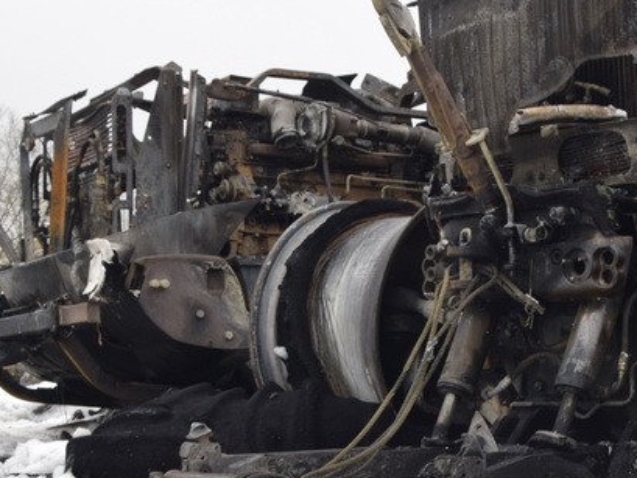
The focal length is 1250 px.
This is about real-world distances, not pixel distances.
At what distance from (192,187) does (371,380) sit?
4017 millimetres

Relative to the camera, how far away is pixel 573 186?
4463 millimetres

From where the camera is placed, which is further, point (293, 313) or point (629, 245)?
point (293, 313)

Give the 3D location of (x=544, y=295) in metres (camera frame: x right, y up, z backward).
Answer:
(0.83, -0.21, -4.56)

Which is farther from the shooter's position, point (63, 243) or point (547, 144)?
point (63, 243)

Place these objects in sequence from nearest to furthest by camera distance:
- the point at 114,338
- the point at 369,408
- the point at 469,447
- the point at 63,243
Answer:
1. the point at 469,447
2. the point at 369,408
3. the point at 114,338
4. the point at 63,243

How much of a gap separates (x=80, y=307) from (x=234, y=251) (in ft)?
3.77

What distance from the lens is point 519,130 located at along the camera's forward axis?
183 inches

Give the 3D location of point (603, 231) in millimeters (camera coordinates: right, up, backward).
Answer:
(1009, 30, -4367)

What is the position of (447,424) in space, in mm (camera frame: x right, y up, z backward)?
(495, -711, -4734)

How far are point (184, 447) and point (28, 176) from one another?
6.08 m

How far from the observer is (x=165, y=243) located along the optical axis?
8.81 m

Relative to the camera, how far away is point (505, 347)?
490 centimetres

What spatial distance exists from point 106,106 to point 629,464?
691 cm

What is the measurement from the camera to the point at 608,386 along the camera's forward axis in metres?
4.47

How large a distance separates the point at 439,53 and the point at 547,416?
162 cm

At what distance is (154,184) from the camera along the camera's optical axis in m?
9.55

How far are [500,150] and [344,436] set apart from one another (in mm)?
1674

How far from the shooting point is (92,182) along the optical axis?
33.5 feet

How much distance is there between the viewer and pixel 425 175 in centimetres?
1020

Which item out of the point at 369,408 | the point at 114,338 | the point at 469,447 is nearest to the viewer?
the point at 469,447

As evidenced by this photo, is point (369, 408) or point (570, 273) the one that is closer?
point (570, 273)

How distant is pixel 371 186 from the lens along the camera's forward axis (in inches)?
386
